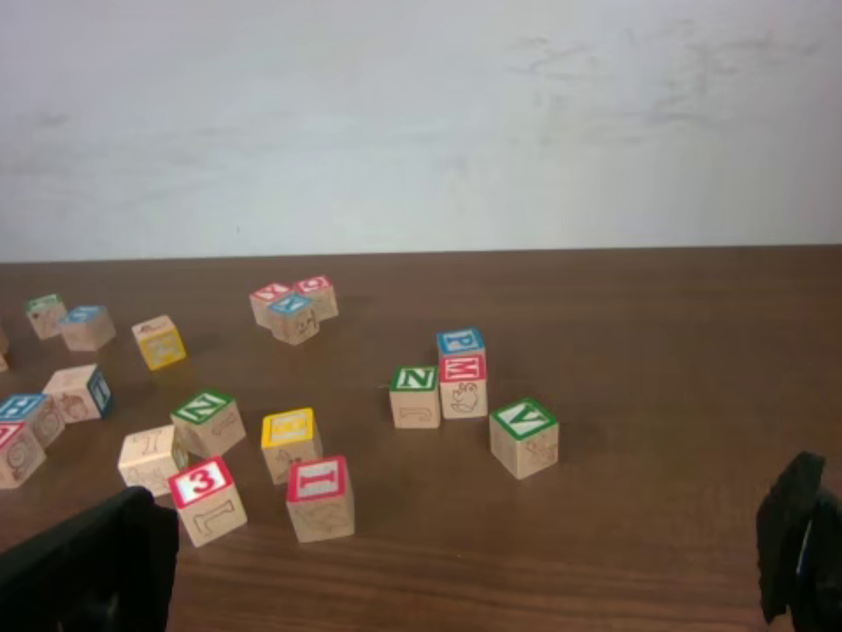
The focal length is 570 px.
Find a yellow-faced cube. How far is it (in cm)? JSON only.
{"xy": [156, 332], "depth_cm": 46.7}
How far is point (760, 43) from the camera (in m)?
0.494
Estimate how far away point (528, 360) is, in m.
0.438
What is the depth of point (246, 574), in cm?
29.1
